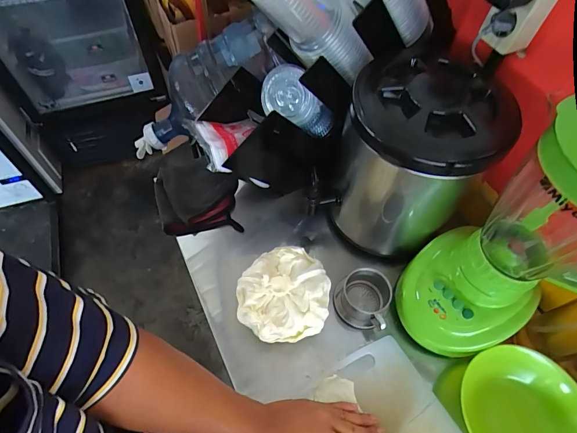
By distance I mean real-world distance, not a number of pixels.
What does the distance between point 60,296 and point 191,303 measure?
113.8 centimetres

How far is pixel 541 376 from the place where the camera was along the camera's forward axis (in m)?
0.481

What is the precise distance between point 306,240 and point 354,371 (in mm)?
279

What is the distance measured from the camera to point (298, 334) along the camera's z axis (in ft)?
1.690

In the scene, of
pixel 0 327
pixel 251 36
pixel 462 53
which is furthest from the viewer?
pixel 251 36

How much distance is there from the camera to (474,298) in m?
0.518

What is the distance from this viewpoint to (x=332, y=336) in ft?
1.865

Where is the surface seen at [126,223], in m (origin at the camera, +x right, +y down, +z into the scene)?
(-0.694, 0.031, 1.521)

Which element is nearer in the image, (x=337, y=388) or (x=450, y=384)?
(x=337, y=388)

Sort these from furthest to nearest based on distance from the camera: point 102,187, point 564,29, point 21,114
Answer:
point 102,187 → point 21,114 → point 564,29

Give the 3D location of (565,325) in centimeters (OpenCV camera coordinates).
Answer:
(37.0, 14.6, 47.5)

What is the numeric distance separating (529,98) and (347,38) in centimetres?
30.6

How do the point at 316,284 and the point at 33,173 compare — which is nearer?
the point at 316,284

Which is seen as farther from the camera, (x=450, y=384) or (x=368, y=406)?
(x=450, y=384)

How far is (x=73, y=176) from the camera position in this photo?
1637 millimetres

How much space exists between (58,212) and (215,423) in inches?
57.70

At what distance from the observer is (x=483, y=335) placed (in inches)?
20.06

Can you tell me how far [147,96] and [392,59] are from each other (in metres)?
1.245

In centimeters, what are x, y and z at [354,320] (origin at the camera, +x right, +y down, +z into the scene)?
(11.0, 17.3, 59.0)

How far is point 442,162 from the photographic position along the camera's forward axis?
41.4 cm

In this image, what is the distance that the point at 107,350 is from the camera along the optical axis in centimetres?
30.6

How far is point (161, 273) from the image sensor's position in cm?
141.1

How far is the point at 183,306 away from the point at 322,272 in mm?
967
